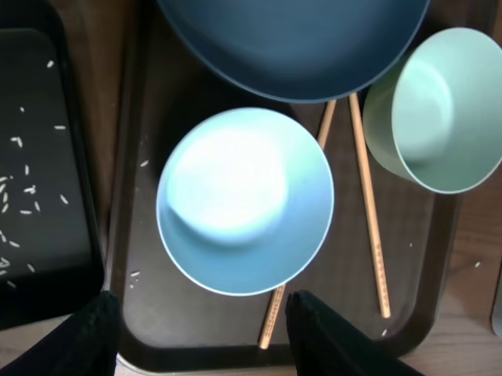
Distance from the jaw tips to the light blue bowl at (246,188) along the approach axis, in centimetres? 16.2 centimetres.
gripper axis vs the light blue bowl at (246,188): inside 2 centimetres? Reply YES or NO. NO.
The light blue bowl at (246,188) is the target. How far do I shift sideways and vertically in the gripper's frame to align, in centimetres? 3.5 centimetres right; 4.2 centimetres down.
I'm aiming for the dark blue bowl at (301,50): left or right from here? Right.
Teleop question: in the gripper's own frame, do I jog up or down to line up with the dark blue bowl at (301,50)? Up.
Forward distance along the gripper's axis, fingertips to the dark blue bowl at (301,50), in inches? 8.0 inches.
